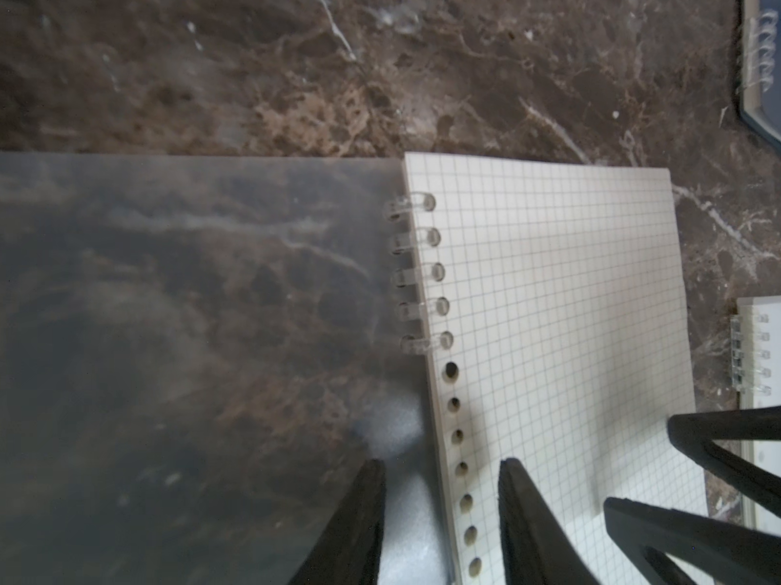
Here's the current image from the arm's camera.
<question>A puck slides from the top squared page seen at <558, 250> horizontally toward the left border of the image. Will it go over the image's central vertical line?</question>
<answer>yes</answer>
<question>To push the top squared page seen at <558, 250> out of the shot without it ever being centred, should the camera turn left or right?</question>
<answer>left</answer>
